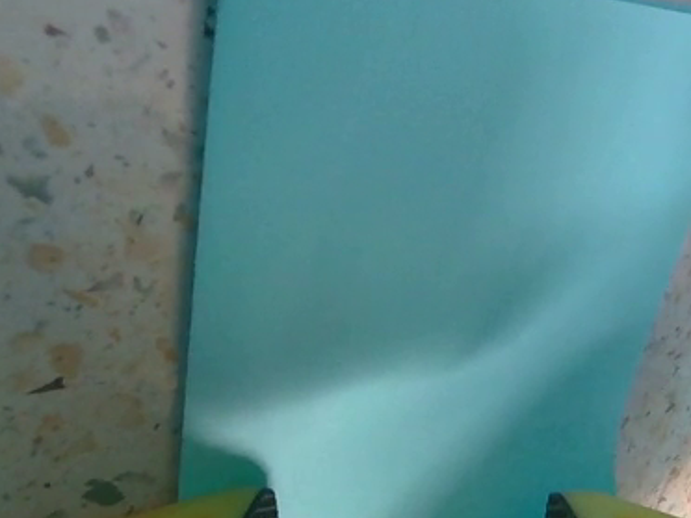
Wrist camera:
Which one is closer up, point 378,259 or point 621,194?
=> point 378,259
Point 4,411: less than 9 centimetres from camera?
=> yes
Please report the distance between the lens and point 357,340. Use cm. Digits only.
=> 9.3
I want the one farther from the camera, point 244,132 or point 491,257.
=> point 491,257
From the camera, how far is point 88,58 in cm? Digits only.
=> 6.2
